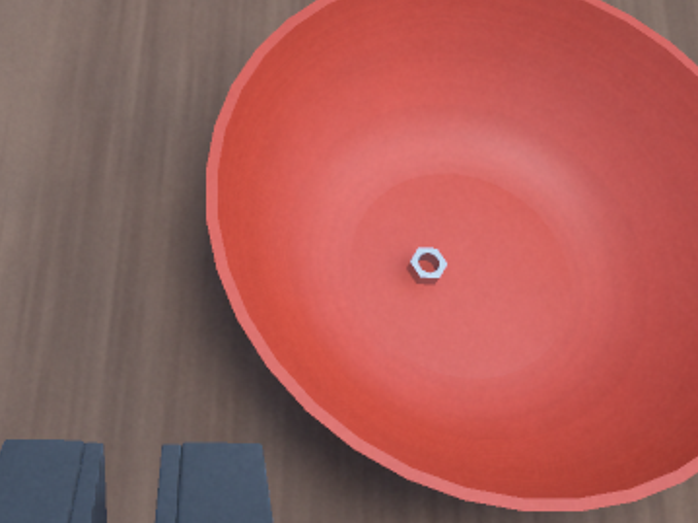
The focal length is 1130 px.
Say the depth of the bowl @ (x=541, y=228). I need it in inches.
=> That's 14.0 inches.
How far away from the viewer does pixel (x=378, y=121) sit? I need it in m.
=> I'd estimate 0.351 meters.
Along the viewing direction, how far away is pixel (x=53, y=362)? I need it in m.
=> Roughly 0.307 meters.
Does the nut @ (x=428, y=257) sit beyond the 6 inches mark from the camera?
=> Yes
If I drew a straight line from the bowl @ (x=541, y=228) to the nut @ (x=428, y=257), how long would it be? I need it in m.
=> About 0.040 meters, straight-line.
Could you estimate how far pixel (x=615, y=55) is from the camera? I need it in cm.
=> The camera is 34.9 centimeters from pixel (x=615, y=55).
